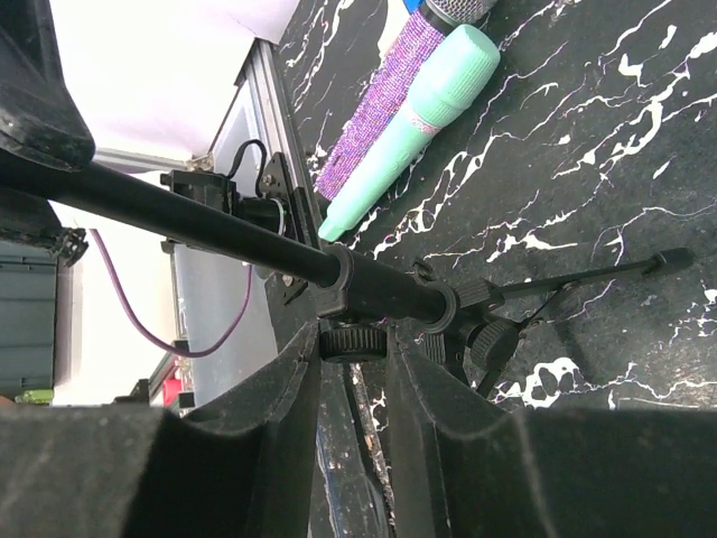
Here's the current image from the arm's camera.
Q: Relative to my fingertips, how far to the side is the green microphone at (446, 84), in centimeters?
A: right by 6.1 cm
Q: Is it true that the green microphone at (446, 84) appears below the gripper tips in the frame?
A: no
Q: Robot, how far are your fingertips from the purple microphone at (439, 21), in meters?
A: 0.262 m
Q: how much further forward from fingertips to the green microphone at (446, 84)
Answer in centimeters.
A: 21.2 cm
